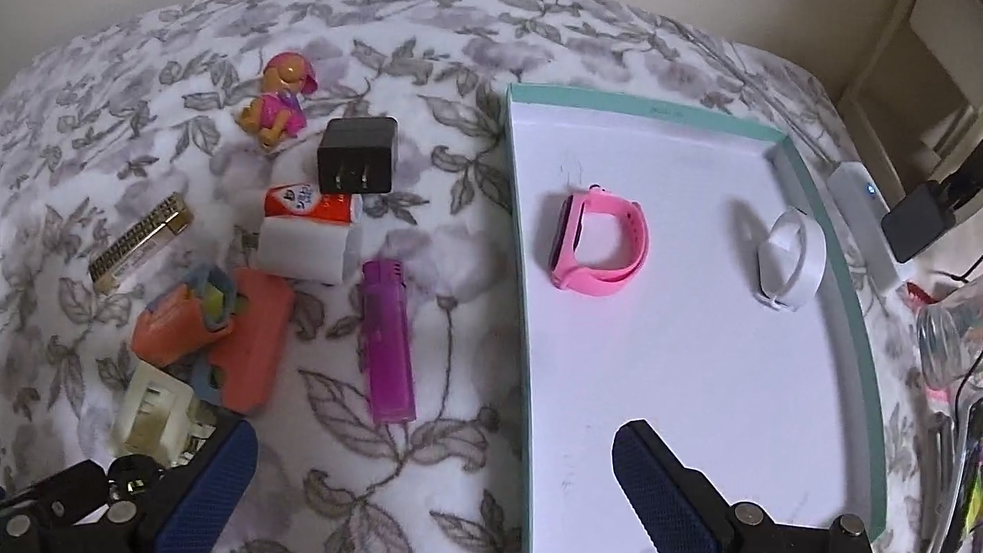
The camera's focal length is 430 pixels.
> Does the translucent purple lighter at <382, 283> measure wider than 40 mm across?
no
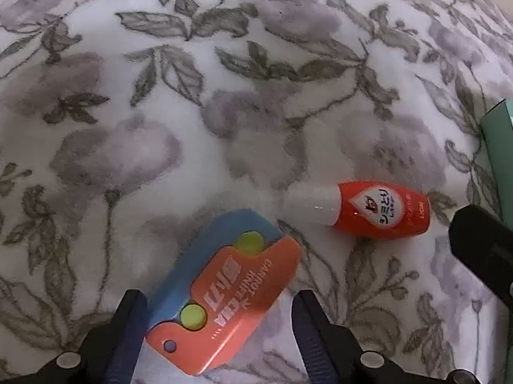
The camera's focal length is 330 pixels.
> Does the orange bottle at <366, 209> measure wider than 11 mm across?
yes
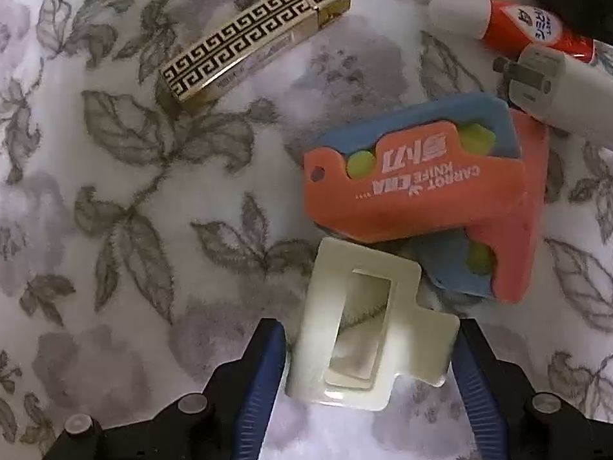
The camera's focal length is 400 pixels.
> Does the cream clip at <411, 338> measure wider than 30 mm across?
yes
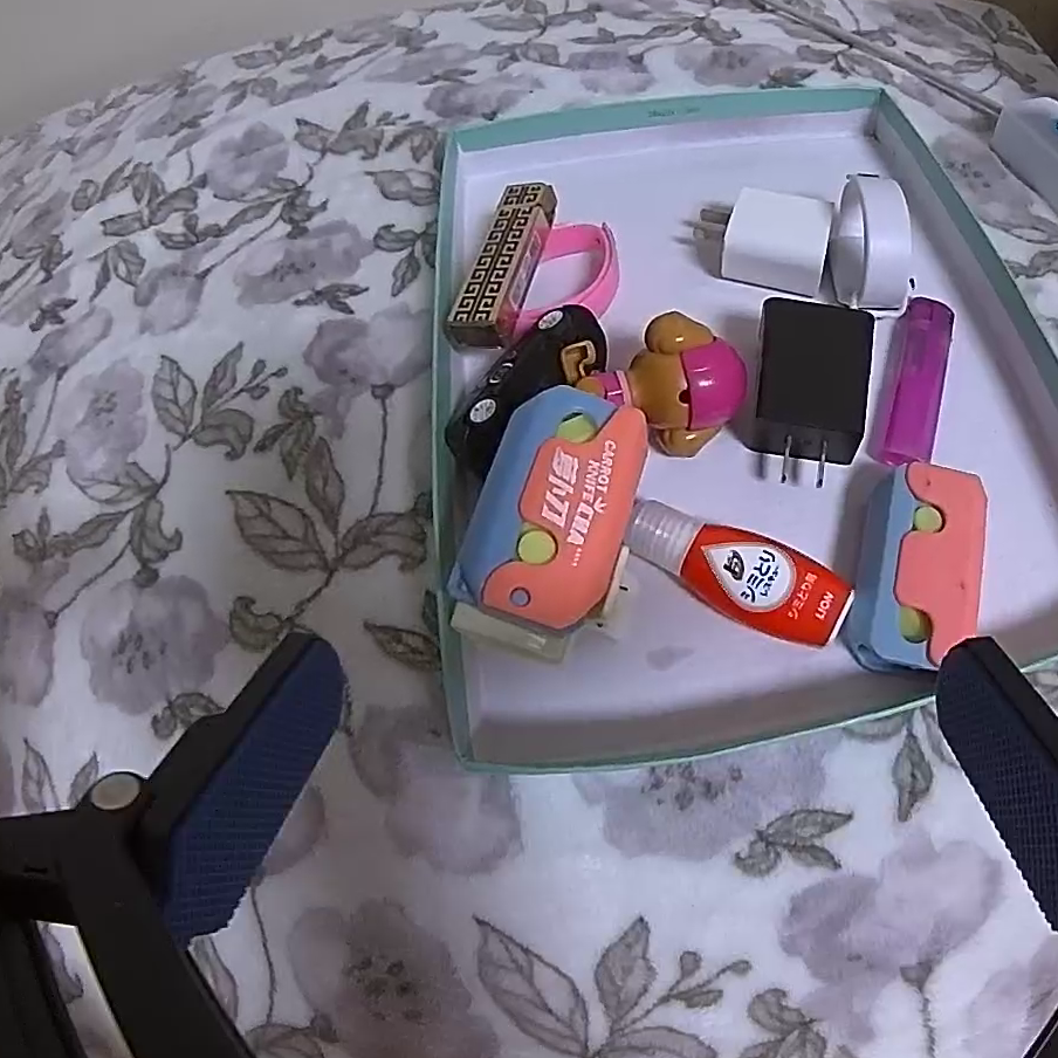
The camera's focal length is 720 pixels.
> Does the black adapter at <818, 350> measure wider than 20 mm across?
yes
